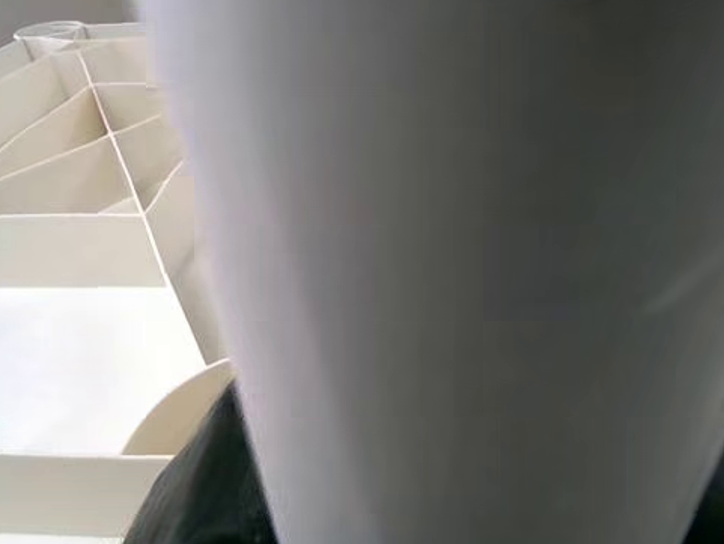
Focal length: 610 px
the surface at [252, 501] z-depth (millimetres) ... 60
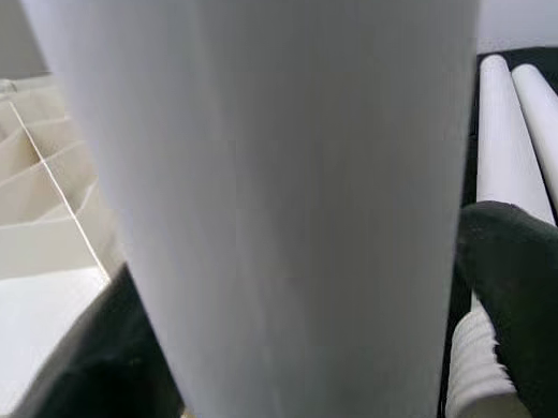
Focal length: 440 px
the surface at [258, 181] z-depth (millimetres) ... 50
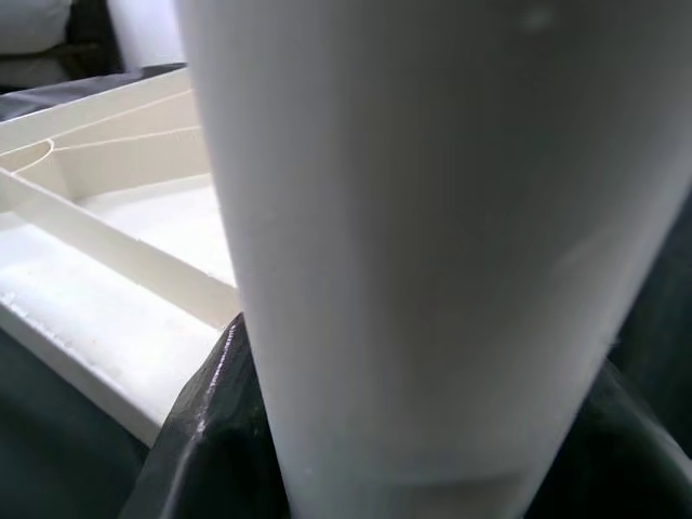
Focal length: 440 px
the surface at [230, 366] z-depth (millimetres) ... 65
